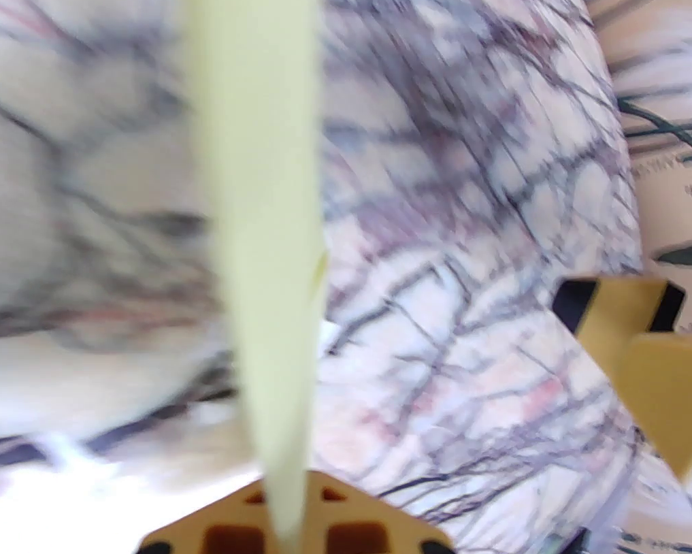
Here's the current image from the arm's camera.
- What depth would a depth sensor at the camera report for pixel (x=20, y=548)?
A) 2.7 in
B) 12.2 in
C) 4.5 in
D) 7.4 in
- C
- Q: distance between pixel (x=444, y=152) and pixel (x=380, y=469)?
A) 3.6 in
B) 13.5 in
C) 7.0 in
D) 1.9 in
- C
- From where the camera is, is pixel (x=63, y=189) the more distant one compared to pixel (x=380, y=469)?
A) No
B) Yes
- A
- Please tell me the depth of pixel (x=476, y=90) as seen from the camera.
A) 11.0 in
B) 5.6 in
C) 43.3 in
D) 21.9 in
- A
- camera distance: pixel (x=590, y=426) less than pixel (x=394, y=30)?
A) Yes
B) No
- B
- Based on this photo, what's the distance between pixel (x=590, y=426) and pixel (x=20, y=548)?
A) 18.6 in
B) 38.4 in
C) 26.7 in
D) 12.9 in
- A
